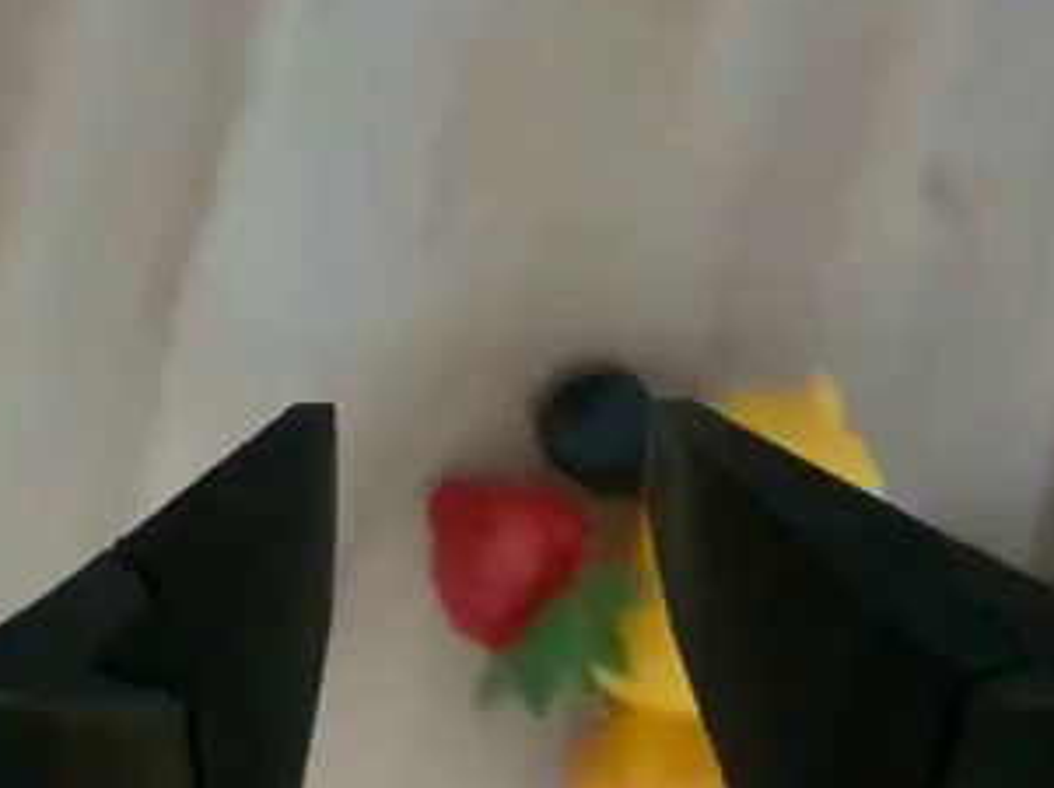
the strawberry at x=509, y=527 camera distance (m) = 0.21
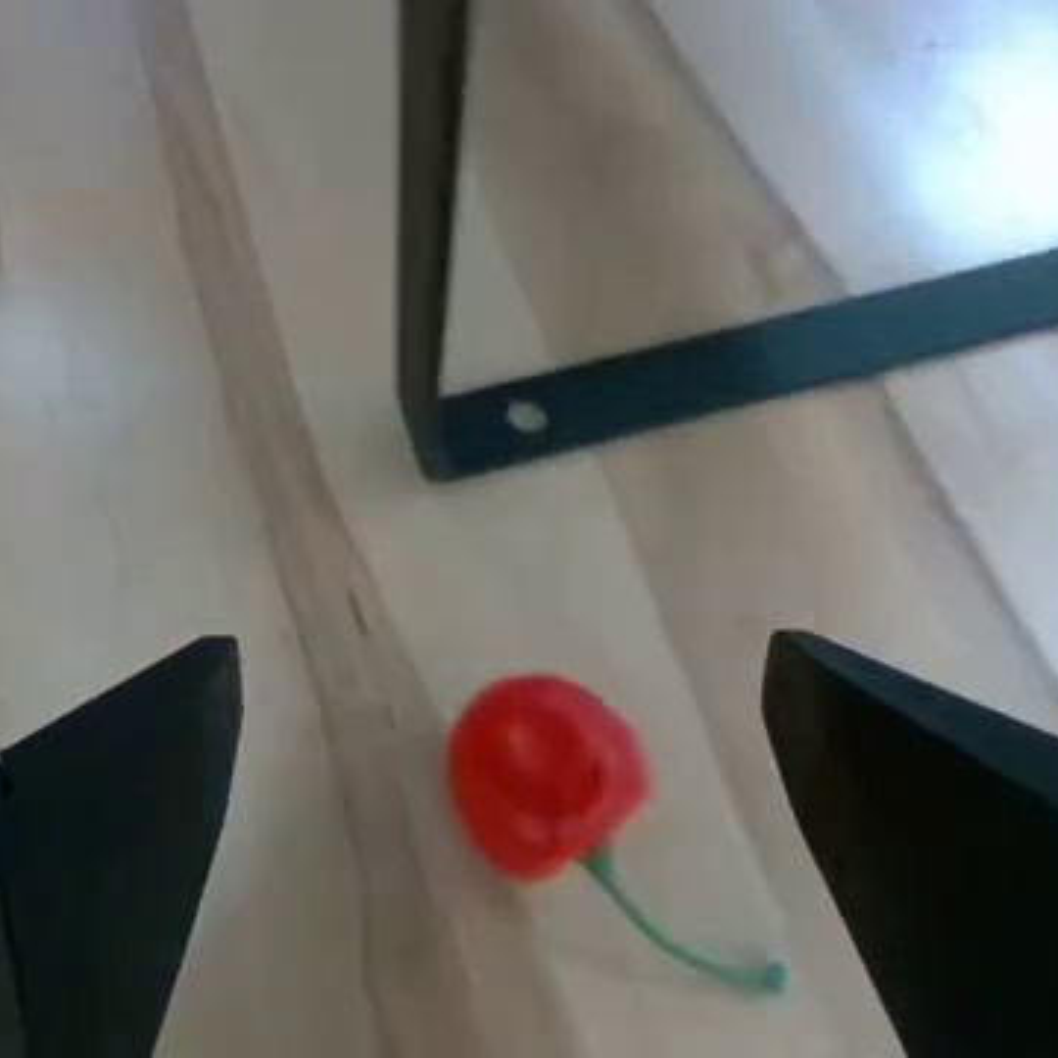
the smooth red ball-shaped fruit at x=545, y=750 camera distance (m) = 0.12
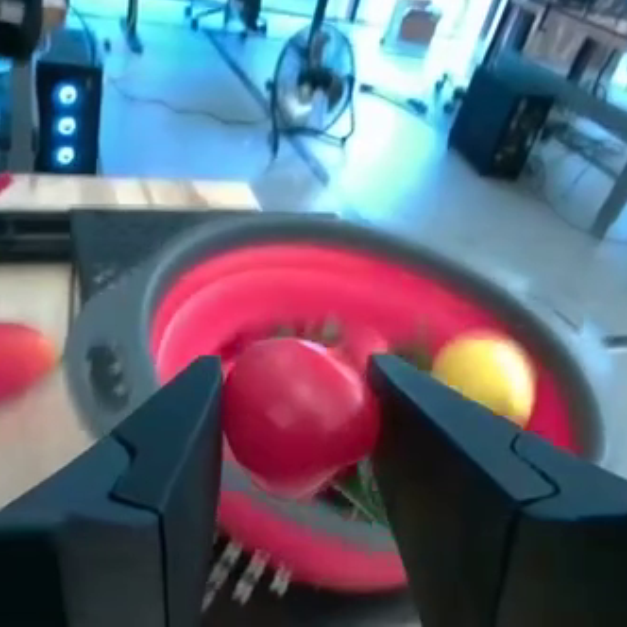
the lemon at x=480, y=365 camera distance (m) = 0.27
